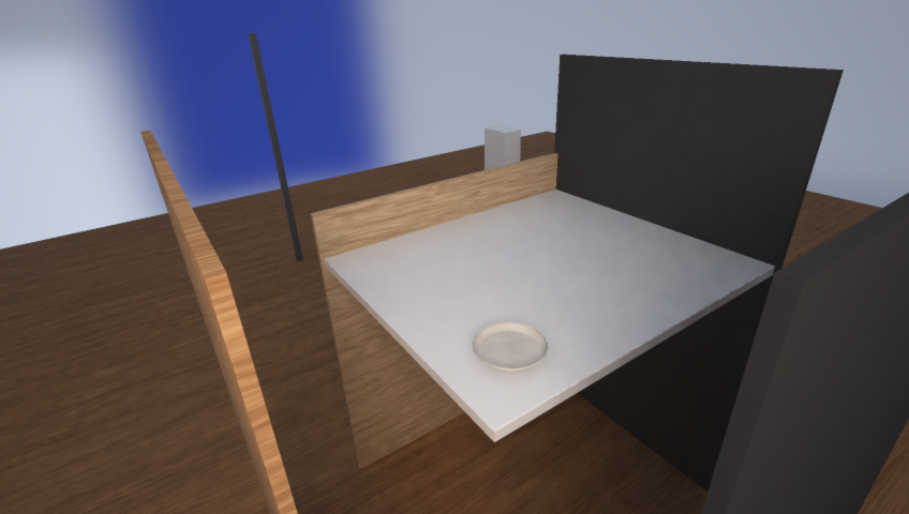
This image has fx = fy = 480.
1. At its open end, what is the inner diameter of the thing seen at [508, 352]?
About 0.16 meters.
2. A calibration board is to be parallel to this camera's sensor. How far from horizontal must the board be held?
About 63°.
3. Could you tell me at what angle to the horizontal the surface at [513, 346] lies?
About 0°.
